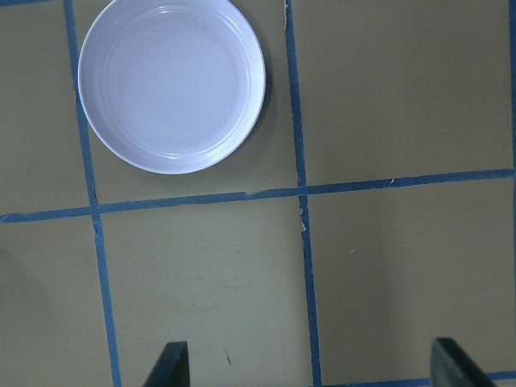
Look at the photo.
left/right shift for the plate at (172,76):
0.130 m to the left
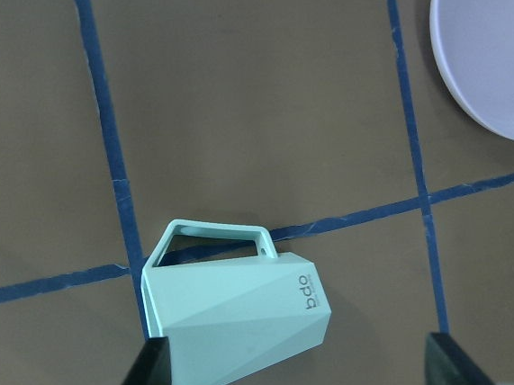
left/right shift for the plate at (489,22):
0.190 m to the right
